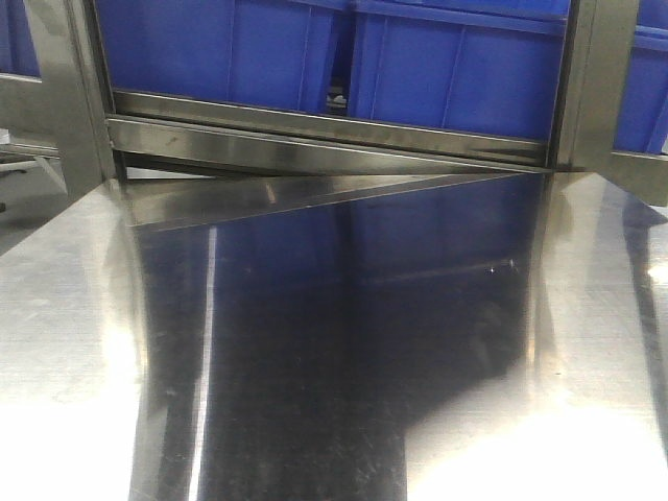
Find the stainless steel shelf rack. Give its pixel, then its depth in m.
(68, 138), 0.638 m
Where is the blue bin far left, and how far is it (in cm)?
(18, 50), 69.7 cm
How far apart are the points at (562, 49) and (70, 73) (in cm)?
59.8
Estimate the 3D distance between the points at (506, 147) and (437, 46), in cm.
16.4
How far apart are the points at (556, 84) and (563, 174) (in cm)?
11.6
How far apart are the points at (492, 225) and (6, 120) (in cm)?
69.0
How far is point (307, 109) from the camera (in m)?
0.736
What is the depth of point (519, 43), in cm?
67.5
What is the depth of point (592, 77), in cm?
61.1
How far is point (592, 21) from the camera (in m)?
0.596
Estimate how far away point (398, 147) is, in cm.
69.4
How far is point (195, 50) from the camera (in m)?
0.703
